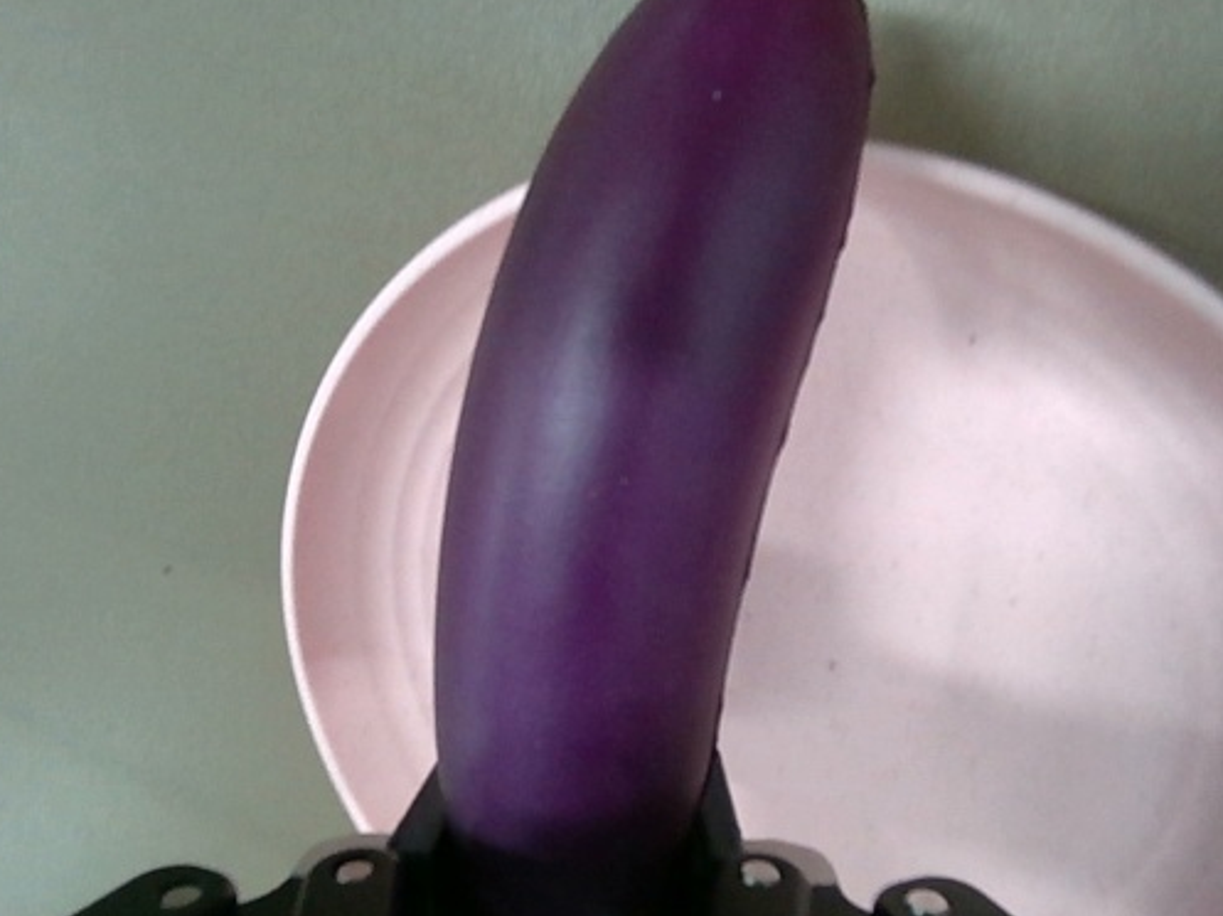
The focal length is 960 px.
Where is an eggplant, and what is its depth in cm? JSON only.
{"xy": [673, 249], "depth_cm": 9.1}
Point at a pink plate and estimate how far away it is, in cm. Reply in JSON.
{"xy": [1079, 638], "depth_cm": 15.8}
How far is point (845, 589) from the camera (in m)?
0.170
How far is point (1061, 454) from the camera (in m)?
0.149
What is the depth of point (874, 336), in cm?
15.2
